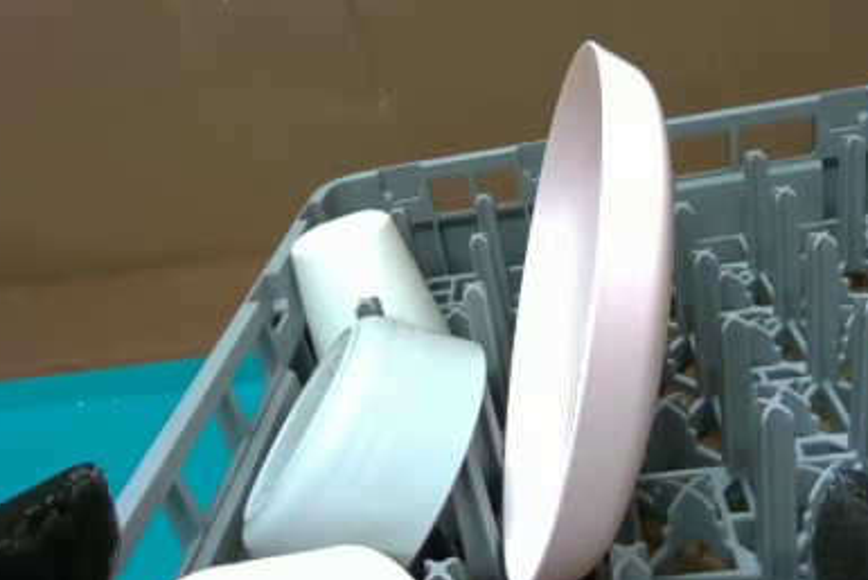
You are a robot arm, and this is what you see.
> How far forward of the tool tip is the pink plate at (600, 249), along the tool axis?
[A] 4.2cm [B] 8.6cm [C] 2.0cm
[B] 8.6cm
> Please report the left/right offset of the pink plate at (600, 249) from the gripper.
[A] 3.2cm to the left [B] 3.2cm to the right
[B] 3.2cm to the right
